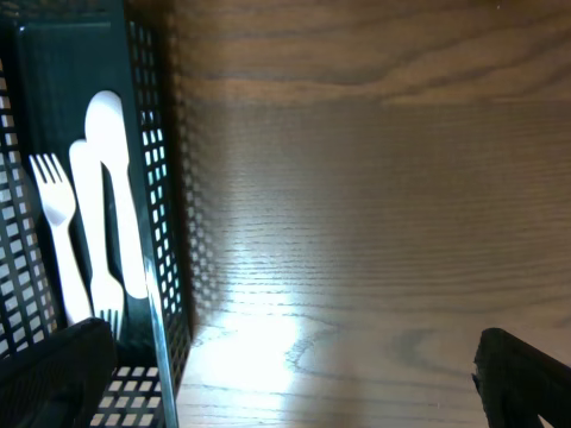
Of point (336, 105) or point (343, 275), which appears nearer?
point (336, 105)

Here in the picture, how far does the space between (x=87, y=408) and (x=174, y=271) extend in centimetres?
20.2

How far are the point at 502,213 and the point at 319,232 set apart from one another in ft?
0.455

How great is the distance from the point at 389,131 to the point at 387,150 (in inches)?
0.54

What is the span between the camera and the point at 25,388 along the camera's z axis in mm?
70

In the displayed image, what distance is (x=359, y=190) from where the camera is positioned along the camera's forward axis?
0.948 ft

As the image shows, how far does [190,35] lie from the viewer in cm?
26.6

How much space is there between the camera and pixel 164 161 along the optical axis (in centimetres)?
27.4

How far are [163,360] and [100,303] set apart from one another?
0.108 meters

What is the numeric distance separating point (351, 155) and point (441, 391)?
0.730 ft

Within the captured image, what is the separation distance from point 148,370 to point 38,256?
0.126m

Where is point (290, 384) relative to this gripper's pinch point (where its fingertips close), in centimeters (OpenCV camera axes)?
(0.4, 11.6, 24.5)

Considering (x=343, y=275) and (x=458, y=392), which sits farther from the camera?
(x=458, y=392)

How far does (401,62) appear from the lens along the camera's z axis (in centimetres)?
26.3

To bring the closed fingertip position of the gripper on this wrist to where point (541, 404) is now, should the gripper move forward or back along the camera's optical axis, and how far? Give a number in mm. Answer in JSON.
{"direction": "back", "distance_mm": 26}

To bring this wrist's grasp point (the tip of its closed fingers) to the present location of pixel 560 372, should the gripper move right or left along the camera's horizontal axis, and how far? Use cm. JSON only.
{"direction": "right", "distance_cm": 4.8}

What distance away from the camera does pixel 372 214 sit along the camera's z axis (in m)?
0.293

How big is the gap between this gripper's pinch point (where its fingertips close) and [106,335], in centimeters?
4.7

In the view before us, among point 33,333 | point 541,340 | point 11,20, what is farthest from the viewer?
point 541,340

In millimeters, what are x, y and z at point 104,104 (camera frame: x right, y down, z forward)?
(-127, -78, 272)

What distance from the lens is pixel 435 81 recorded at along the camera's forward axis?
0.265 meters

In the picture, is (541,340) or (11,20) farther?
(541,340)

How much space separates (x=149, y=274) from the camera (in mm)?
226

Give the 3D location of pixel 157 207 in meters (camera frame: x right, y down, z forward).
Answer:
(-0.081, -0.004, 0.247)

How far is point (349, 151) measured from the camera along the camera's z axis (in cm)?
28.2

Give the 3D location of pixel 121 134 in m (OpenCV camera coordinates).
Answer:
(-0.116, -0.056, 0.275)

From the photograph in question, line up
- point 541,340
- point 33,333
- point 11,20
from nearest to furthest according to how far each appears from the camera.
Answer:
point 11,20
point 33,333
point 541,340
